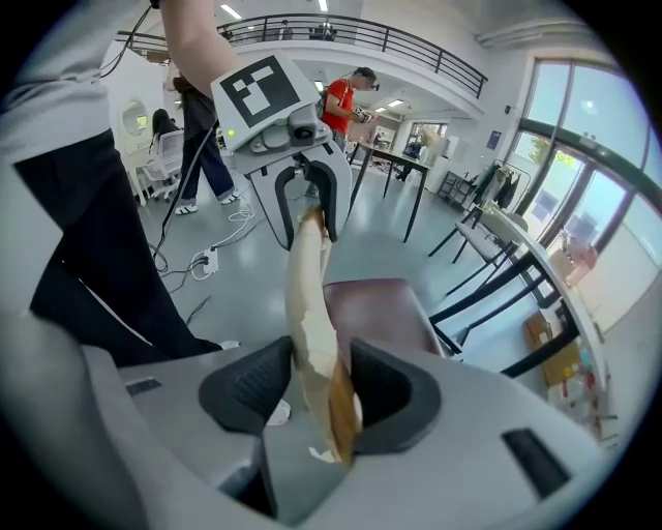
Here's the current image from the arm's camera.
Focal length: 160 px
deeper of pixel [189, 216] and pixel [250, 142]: pixel [189, 216]
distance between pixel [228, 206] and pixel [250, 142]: 1.7 metres
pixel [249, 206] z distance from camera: 1.5 metres
